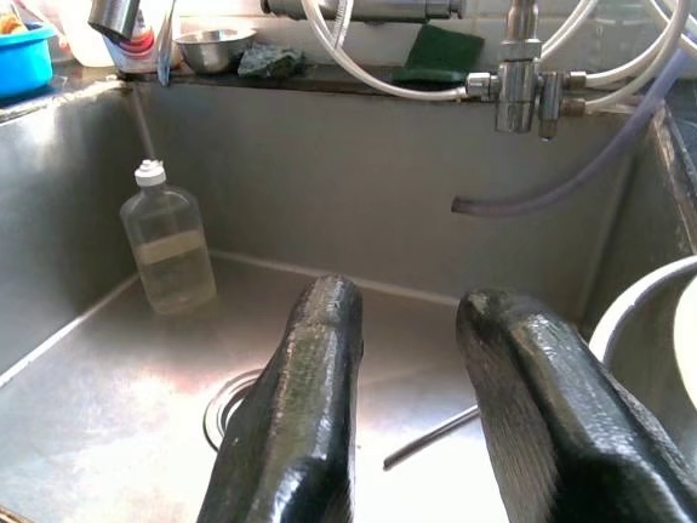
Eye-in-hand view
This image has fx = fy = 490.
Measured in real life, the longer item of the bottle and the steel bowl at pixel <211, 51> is the bottle.
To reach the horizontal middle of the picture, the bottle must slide right.
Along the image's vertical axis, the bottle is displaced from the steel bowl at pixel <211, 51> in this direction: down.
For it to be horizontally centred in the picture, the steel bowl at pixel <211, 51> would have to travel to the right.
